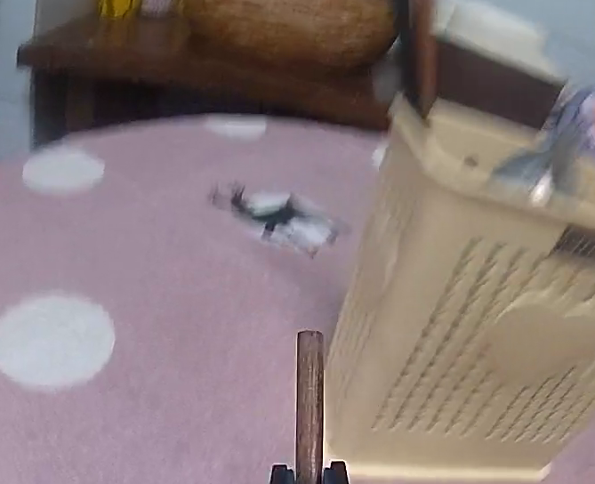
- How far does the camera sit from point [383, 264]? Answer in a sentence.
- Point [383, 264] sits 19.4 cm from the camera.
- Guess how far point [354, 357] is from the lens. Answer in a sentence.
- From the viewpoint of this photo, point [354, 357] is 21.6 cm away.
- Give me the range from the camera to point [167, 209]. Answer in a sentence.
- Point [167, 209] has a depth from the camera of 39.6 cm.
